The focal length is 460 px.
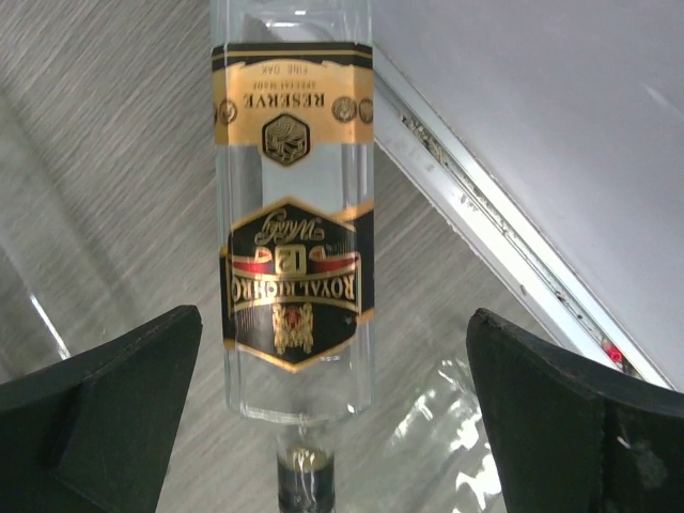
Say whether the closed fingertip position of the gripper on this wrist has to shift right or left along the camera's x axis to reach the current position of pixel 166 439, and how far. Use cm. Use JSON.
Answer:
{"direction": "left", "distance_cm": 4.4}

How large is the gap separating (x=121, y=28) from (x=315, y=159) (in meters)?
0.132

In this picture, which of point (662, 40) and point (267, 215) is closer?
point (267, 215)

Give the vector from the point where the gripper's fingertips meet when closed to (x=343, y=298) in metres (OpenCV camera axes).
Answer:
(0.005, -0.003, 0.037)

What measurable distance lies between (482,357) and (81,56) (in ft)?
0.760

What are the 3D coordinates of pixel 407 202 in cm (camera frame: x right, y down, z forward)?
(3.5, -2.8, 24.5)

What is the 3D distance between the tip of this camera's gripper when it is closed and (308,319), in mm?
39

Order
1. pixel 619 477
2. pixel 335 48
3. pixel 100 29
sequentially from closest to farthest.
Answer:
1. pixel 619 477
2. pixel 335 48
3. pixel 100 29

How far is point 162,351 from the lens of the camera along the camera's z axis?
0.398 ft

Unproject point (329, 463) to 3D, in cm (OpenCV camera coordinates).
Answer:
(-0.6, 10.3, 22.8)

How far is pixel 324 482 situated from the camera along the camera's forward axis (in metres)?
0.226

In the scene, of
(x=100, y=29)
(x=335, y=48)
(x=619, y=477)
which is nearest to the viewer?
(x=619, y=477)

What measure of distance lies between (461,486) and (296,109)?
23.9 cm

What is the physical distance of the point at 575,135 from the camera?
24.3 cm

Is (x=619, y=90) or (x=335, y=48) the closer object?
(x=335, y=48)

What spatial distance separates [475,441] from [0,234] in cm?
28.9

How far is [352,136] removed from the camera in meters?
0.177

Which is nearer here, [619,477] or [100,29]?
[619,477]

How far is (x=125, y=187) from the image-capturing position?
0.785 feet

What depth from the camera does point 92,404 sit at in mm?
86

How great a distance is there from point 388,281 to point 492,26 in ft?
0.459

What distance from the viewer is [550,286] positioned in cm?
25.7

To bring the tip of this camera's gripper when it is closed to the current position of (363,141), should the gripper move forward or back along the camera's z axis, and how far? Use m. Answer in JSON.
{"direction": "forward", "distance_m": 0.032}

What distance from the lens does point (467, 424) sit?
27.0 centimetres

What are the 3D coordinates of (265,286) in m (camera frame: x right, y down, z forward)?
(-0.030, 0.012, 0.184)

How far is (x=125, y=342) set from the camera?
0.111m

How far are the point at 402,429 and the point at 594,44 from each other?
0.232 meters
